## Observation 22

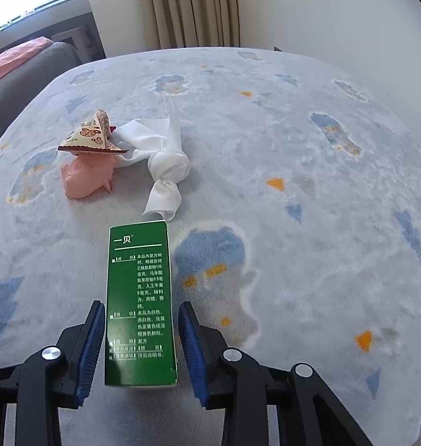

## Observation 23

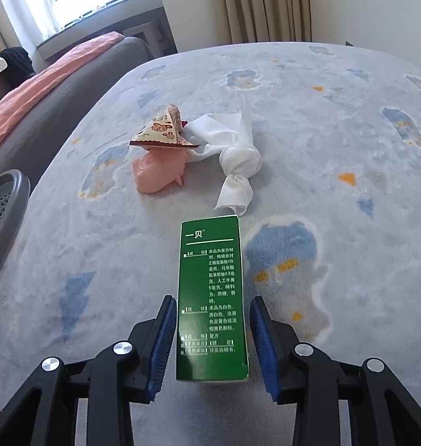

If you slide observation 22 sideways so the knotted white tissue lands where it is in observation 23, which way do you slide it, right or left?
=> Right
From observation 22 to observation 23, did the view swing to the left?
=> Yes
